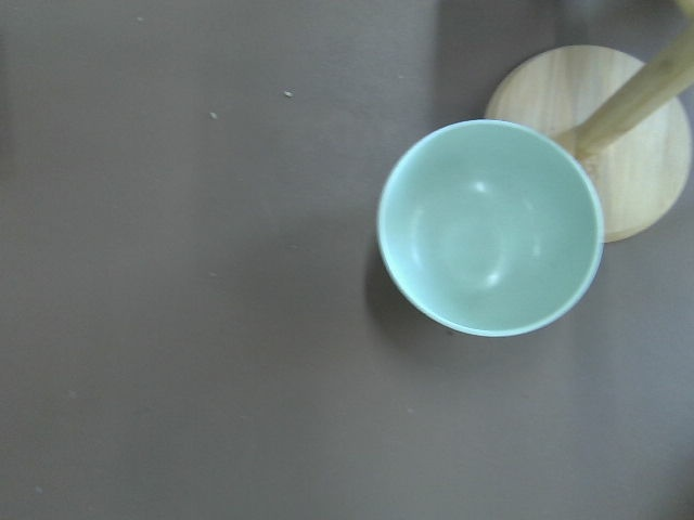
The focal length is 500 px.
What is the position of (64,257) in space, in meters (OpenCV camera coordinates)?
(-0.201, -0.001, 0.355)

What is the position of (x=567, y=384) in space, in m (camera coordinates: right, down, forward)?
(0.147, 0.084, 0.336)

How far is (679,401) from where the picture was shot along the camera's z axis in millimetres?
333

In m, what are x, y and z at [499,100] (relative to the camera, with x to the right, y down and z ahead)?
(0.110, -0.115, 0.364)

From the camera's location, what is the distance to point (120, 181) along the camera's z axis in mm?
365

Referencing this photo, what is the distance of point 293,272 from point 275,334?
4.4 cm

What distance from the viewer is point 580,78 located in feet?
1.186

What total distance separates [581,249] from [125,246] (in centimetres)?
30.3

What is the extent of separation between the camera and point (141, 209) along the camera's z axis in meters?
0.361

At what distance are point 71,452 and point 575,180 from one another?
367mm

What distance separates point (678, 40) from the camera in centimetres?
25.0

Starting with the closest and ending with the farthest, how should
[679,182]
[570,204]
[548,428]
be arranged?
1. [570,204]
2. [548,428]
3. [679,182]

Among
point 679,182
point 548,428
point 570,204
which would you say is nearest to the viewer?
point 570,204

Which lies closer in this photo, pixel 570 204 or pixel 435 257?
pixel 570 204

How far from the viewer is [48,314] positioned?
0.348 metres

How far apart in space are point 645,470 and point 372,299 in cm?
20.9

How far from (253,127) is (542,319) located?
240mm

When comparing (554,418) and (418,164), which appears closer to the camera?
(418,164)

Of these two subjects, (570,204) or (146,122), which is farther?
(146,122)

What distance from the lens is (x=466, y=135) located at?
310 mm

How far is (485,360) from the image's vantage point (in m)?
0.339

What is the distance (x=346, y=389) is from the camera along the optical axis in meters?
0.336
